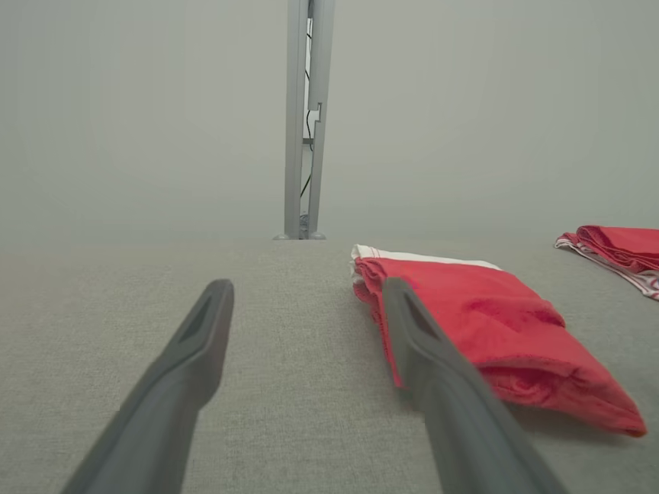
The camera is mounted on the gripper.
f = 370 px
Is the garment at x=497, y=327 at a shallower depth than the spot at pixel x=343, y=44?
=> yes
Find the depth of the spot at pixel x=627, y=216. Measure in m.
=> 0.897 meters
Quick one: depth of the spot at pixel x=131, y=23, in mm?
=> 579 millimeters
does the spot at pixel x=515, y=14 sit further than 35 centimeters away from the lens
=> yes
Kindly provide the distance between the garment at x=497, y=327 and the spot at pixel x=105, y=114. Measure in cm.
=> 68.9 centimeters
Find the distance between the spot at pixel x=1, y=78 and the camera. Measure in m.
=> 0.574 meters
